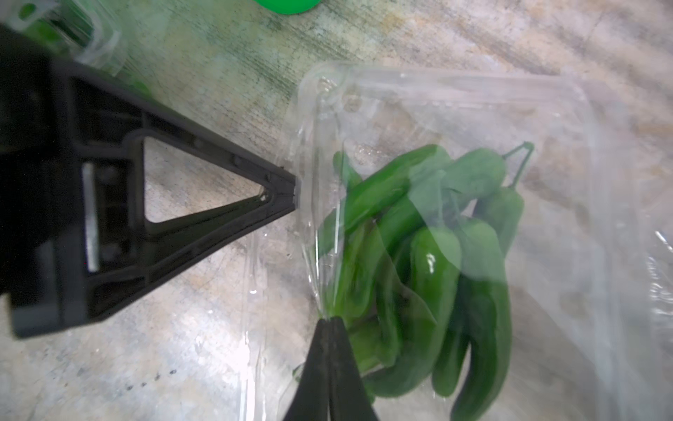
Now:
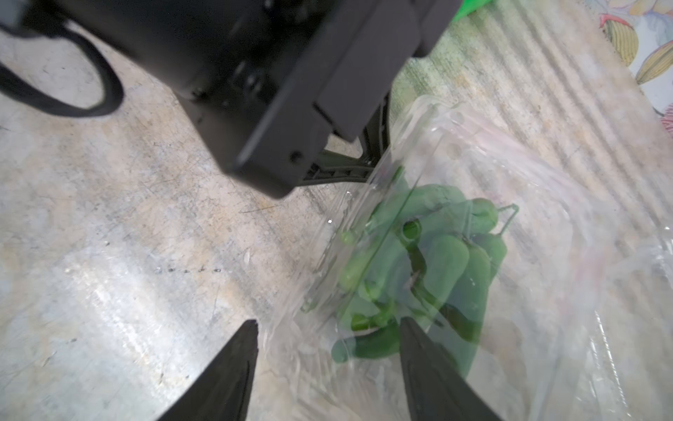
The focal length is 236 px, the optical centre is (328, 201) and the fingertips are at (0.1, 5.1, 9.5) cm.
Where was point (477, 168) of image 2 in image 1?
[446, 121]
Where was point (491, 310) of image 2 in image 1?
[519, 295]
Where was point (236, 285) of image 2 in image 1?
[195, 382]
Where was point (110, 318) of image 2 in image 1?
out of view
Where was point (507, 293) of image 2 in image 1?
[537, 263]
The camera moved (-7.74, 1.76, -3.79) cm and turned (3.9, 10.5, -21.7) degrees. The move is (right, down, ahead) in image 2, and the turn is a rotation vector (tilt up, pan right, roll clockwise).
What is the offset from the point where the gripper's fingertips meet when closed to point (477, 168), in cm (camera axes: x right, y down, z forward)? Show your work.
In image 1: (446, 121)
Lens distortion: small
Without the rotation = (446, 121) rotated by (-3.9, -10.5, 21.7) degrees = (412, 180)
Shift in x = 412 - 477 = -65 px
Pixels from centre = 412 - 328 = 84 px
Depth = (focal length * move right - pixels from centre * move ahead) / shift = (236 * (-7.74) - 84 * (-3.79)) / (-65) = (-1826.64 - (-318.36)) / (-65) = -1508.28 / (-65) = 23.2 cm
Right of the camera ≈ 14.7 cm
Down from the camera ≈ -3.0 cm
From the fingertips = (right, down, depth) - fingertips = (14.7, -3.0, 23.2) - (0.1, 5.1, 9.5) = (14.6, -8.1, 13.7) cm
If I closed now, would that point be between the fingertips? no
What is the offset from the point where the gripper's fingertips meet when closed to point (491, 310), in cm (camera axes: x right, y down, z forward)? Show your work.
In image 1: (519, 295)
Lens distortion: small
Without the rotation = (519, 295) rotated by (-3.9, -10.5, 21.7) degrees = (417, 355)
Shift in x = 417 - 491 = -74 px
Pixels from centre = 417 - 328 = 89 px
Depth = (focal length * move right - pixels from centre * move ahead) / shift = (236 * (-7.74) - 89 * (-3.79)) / (-74) = (-1826.64 - (-337.31)) / (-74) = -1489.33 / (-74) = 20.1 cm
Right of the camera ≈ 13.9 cm
Down from the camera ≈ 8.7 cm
From the fingertips = (right, down, depth) - fingertips = (13.9, 8.7, 20.1) - (0.1, 5.1, 9.5) = (13.8, 3.6, 10.6) cm
If I closed now, would that point be between the fingertips? no
